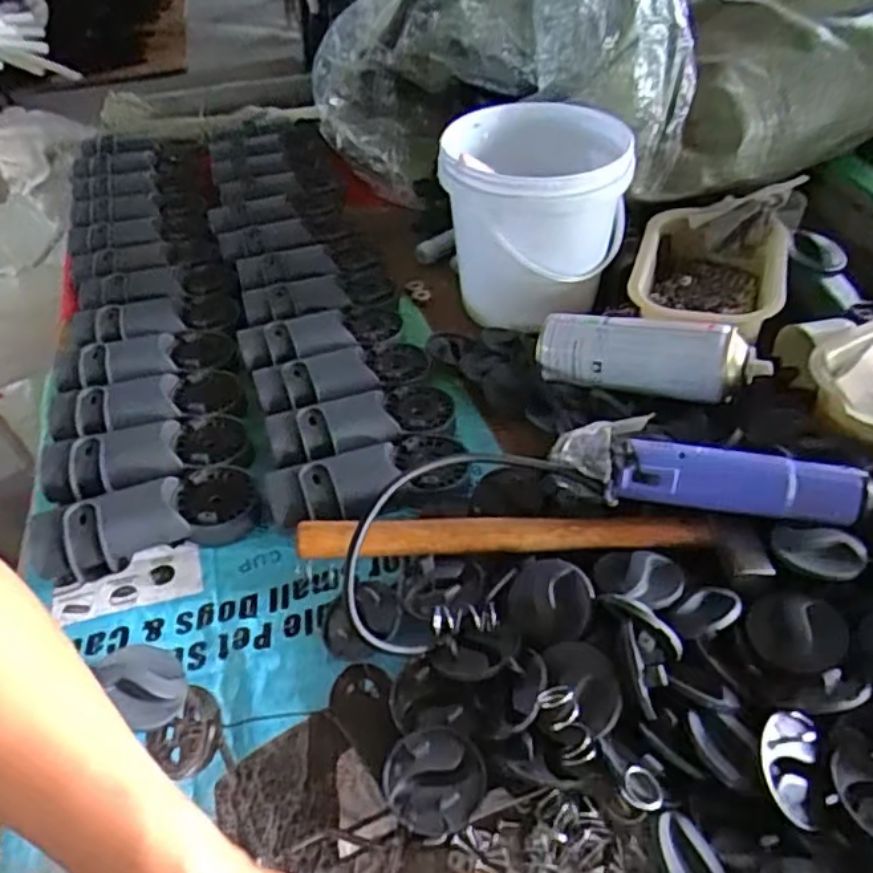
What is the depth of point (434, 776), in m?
0.418
